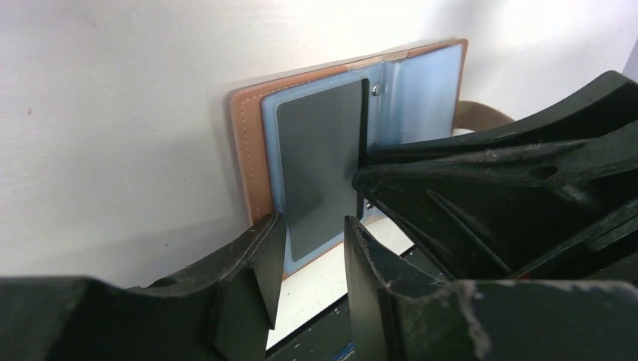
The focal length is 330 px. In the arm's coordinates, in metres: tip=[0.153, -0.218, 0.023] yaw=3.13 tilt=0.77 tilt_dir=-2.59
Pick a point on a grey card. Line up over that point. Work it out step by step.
Grey card: pixel (320, 165)
Spot straight below the gripper: (297, 208)
Error right in the picture ~ 0.014 m
Error up in the picture ~ 0.019 m
Picture right, in the arm's axes = (cos(yaw), sin(yaw)) = (cos(3.13), sin(3.13)) = (-1.000, 0.012)
Picture up, in the arm's axes = (-sin(yaw), cos(yaw)) = (-0.012, -1.000)
Move = error right * picture right + error up * picture up = 0.014 * (-1.000, 0.012) + 0.019 * (-0.012, -1.000) = (-0.014, -0.019) m
New position = tip + move = (0.153, -0.218) + (-0.014, -0.019) = (0.139, -0.237) m
Distance to move = sqrt((-0.014)**2 + (-0.019)**2) = 0.024 m
Lined up already (within 0.02 m)? 0.024 >= 0.02, so no
